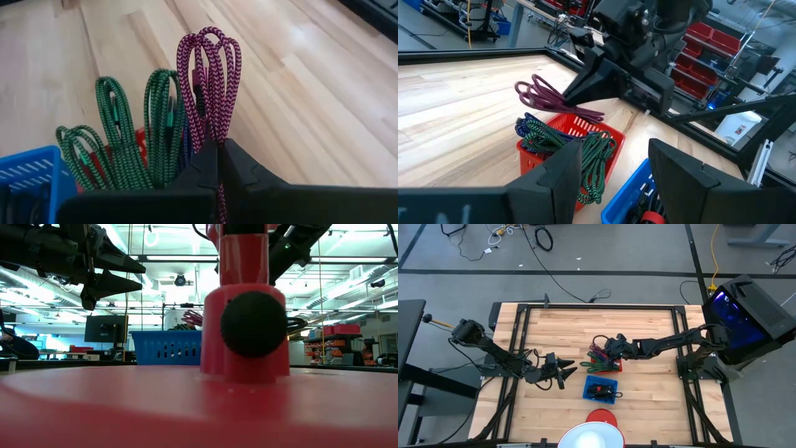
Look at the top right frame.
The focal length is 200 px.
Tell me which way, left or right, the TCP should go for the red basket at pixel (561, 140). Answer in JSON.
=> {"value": "left"}
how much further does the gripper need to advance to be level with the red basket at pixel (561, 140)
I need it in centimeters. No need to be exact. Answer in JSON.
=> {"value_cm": 10}
